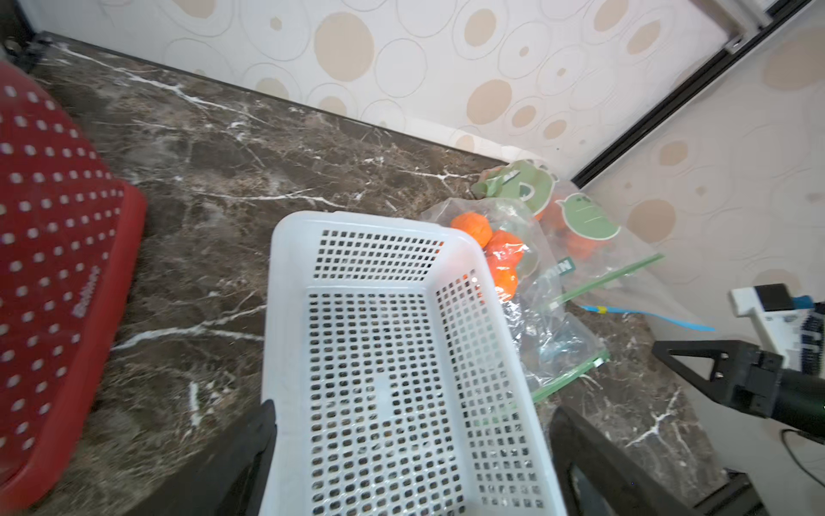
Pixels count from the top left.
With the gripper as reference, the white basket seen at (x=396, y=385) sits to the left.
The photo places the white basket at a depth of 14.4 inches.
